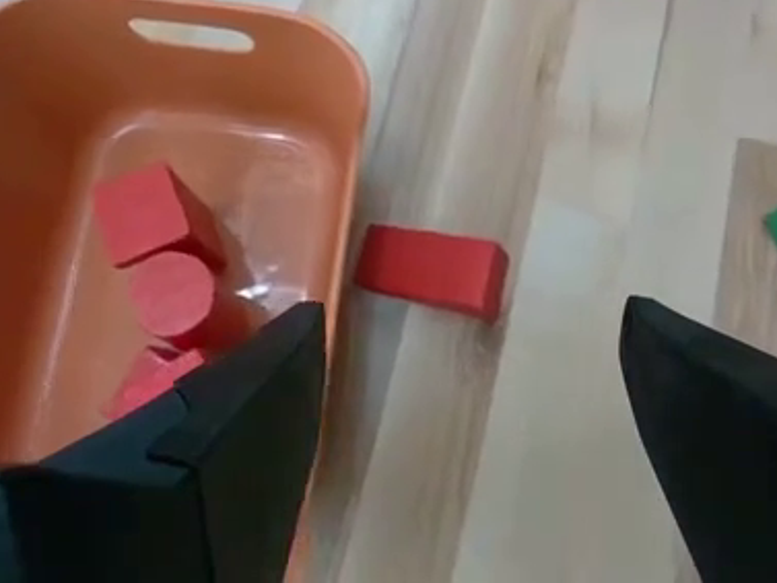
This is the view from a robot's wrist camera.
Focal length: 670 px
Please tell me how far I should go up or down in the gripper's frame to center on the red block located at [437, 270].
down 2.4in
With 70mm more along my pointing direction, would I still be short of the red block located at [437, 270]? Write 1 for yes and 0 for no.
1
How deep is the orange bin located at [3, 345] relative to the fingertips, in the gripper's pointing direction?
5.1in
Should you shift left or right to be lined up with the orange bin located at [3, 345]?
left
